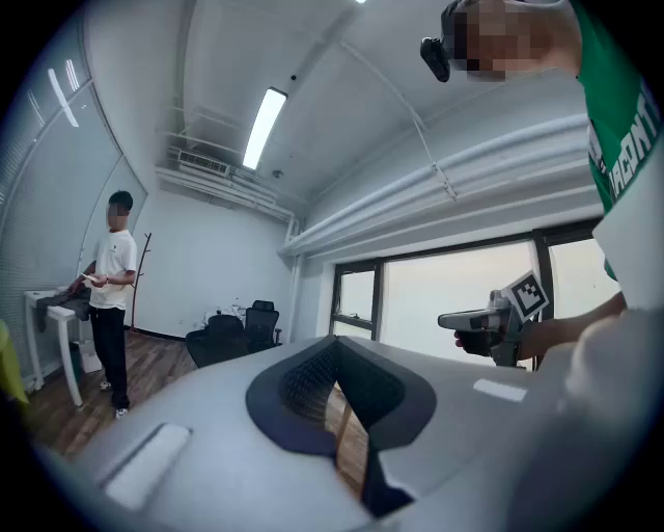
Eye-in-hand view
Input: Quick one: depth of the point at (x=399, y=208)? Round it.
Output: I'd estimate 122 cm.
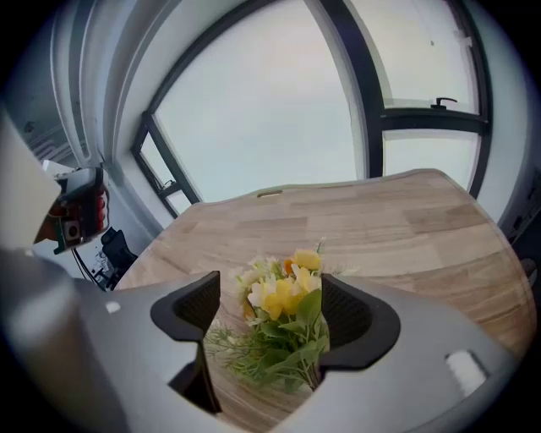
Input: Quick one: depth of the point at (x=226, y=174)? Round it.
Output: I'd estimate 106 cm.
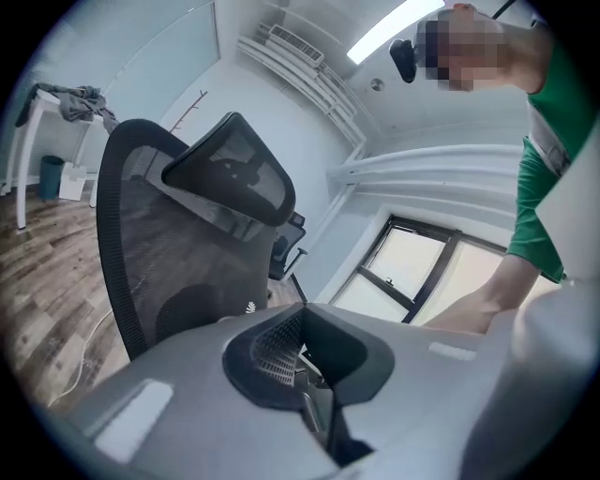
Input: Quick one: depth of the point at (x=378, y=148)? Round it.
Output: I'd estimate 225 cm.
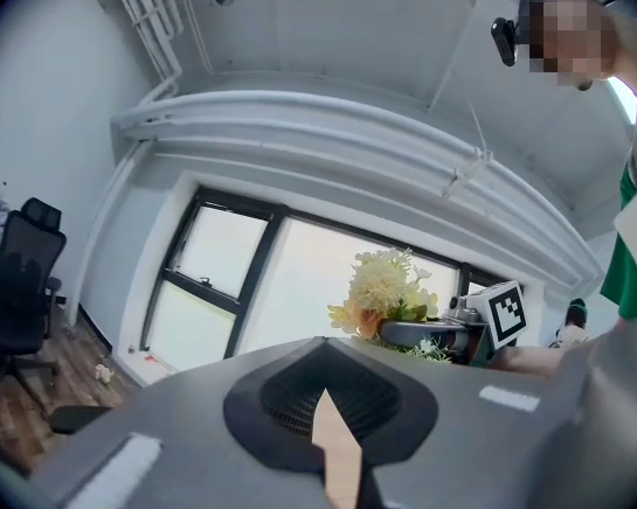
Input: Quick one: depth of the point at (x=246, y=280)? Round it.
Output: I'd estimate 129 cm.
